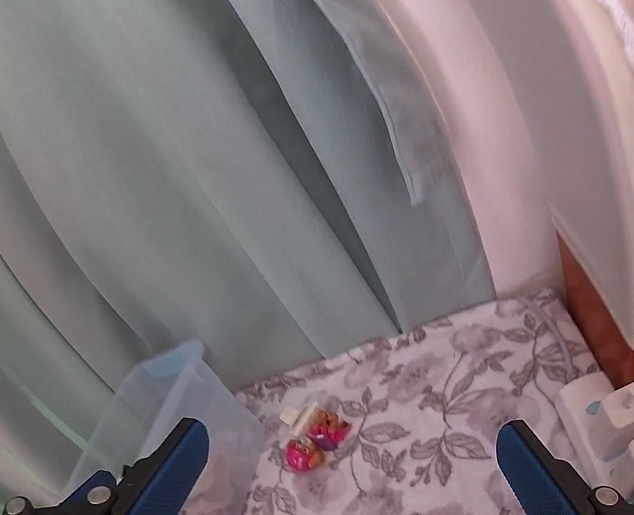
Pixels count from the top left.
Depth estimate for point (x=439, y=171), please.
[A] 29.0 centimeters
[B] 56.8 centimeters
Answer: A
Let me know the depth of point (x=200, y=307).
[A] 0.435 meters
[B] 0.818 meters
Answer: A
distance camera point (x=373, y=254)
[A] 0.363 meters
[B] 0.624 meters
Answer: A
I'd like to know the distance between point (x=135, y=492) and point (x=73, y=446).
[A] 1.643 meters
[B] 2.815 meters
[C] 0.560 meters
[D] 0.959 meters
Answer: C
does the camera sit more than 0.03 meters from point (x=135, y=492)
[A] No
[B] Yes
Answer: B
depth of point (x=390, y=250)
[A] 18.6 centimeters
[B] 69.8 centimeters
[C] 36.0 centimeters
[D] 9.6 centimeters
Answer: C
